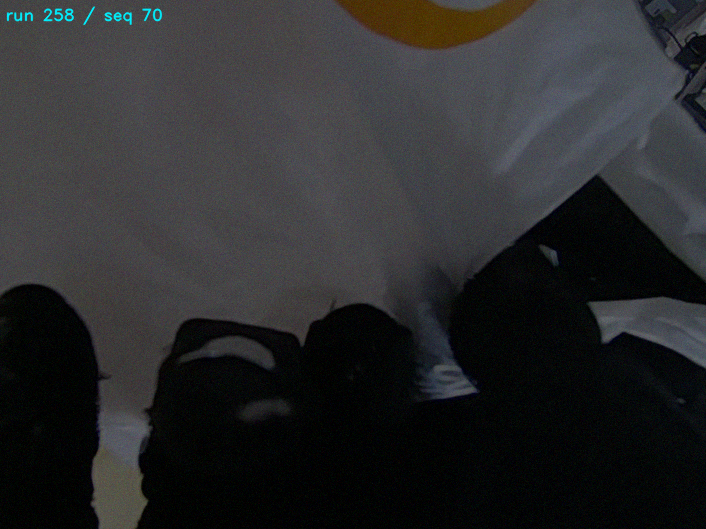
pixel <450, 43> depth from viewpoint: 4 in
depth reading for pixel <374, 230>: 4 in
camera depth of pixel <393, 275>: 4 in
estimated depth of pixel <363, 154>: 4 in
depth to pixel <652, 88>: 4 in
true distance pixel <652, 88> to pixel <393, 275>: 2 in
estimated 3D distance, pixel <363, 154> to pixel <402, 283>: 1 in
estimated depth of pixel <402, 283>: 4 in
